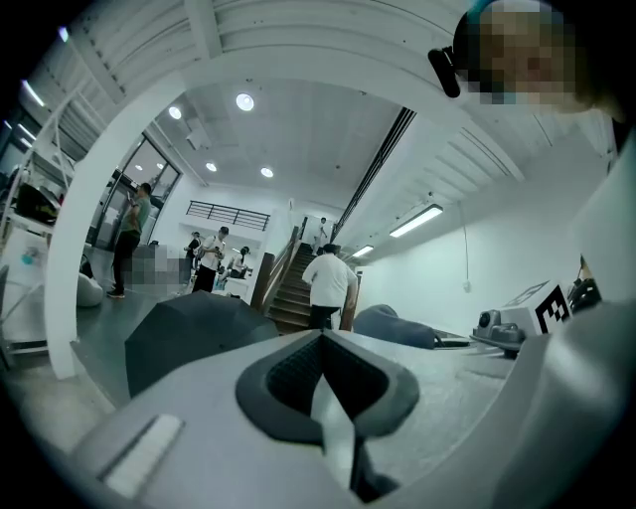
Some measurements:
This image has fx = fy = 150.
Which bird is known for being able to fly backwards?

The hummingbird

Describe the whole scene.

A wide fisheye view shows a bright indoor space with white walls, ceiling lights and a staircase in the middle. Several people are standing or walking around in the background, and a dark umbrella-like shape is at the left. Dark gripper fingers are in front over a grey surface, with some dark items and a black and white marker on the right.

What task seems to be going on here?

No clear task can be made out, though a gripper is held over a grey surface while people stand or walk in the background.

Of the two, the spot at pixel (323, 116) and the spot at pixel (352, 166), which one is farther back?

The spot at pixel (352, 166)

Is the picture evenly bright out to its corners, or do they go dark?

The corners go dark.

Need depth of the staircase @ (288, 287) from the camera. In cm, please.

331 centimeters

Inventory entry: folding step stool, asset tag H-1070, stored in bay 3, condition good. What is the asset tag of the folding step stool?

H-1070

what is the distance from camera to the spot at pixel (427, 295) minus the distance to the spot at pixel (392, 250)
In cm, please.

-147 centimeters

